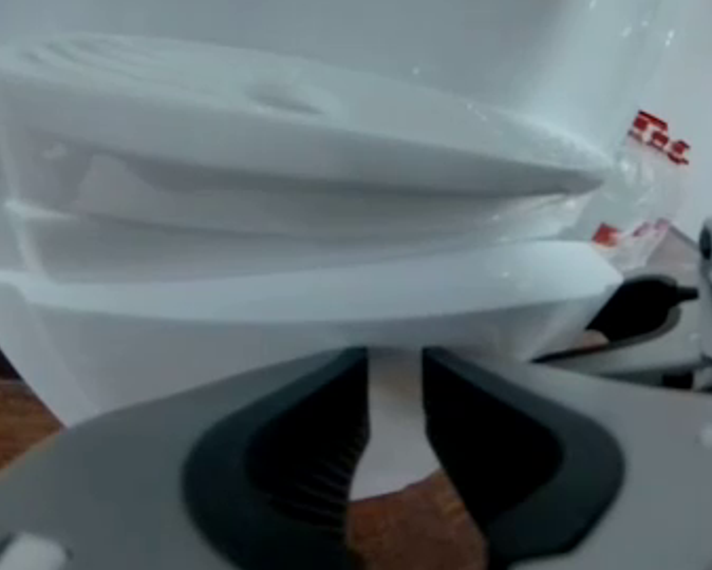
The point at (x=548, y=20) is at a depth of 9.3 centimetres.
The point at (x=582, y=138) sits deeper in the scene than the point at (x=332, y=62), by 5.6 centimetres.
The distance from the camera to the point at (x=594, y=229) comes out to 63.7 centimetres.
